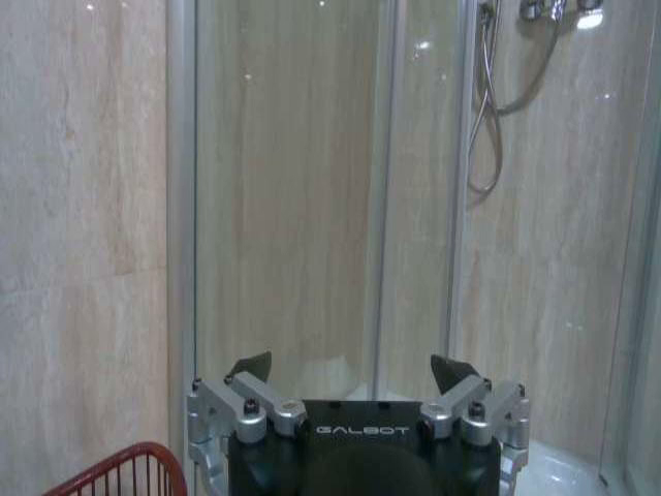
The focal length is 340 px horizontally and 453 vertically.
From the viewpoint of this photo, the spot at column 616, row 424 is 88 cm away.
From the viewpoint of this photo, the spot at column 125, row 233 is 49 cm away.
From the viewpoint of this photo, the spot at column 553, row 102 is 93 cm away.
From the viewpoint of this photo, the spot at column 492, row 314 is 103 cm away.
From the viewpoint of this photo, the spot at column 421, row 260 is 111 cm away.
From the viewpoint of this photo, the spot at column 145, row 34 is 49 cm away.
